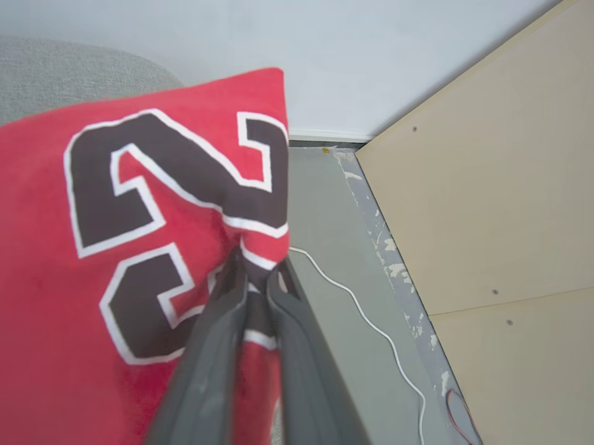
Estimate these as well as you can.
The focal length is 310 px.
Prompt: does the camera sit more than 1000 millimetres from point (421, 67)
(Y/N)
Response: N

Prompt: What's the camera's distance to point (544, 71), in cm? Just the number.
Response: 68.4

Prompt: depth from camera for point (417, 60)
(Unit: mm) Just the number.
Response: 677

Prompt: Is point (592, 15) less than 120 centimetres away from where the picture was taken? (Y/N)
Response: Y

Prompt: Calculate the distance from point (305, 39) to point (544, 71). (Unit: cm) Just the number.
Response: 53.0

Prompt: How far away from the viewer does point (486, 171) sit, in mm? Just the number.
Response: 816

